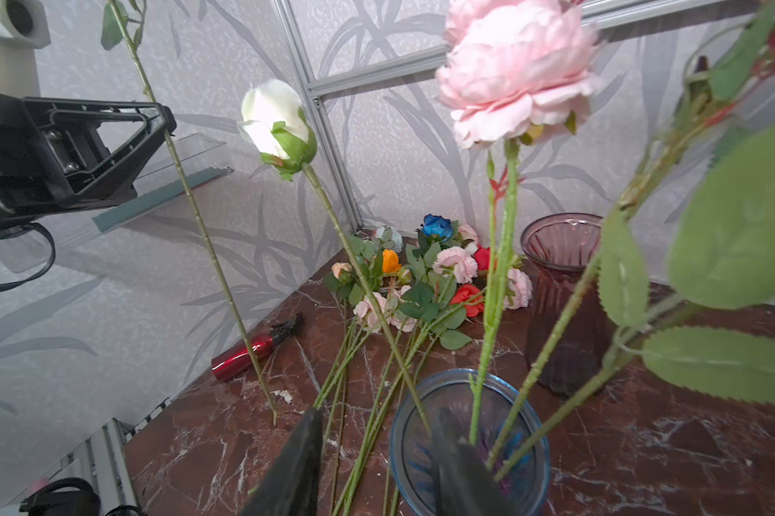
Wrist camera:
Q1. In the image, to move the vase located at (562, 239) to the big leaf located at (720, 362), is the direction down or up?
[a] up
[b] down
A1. [b] down

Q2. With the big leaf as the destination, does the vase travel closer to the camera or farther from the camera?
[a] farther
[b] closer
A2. [b] closer

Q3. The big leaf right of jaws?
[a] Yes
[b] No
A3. [a] Yes

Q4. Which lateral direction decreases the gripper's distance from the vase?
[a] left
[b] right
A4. [b] right

